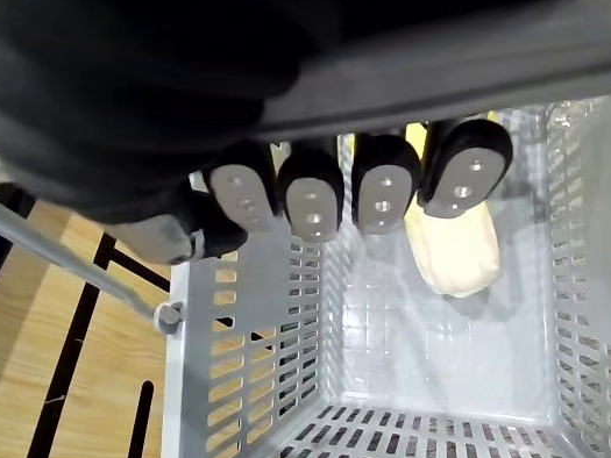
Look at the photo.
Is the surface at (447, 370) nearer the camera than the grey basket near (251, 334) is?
No.
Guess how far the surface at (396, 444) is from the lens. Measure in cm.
25.2 cm.
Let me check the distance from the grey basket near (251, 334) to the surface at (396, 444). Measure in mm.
134 mm.
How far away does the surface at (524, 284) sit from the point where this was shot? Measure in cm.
29.1 cm.
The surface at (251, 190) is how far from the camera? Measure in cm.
8.4 cm.
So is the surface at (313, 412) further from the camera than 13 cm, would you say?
Yes.
